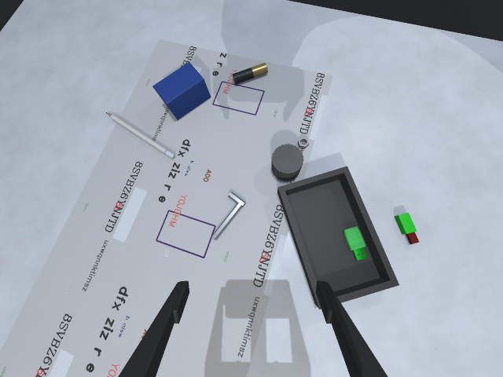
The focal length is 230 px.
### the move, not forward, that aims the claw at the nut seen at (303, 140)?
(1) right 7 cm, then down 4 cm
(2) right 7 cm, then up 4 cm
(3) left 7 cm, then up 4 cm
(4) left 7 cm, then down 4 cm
(2) right 7 cm, then up 4 cm

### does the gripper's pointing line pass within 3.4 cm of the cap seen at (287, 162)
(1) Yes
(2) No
(2) No

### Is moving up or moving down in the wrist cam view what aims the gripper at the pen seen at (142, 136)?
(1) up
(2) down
(1) up

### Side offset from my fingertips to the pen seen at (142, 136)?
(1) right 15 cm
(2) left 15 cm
(2) left 15 cm

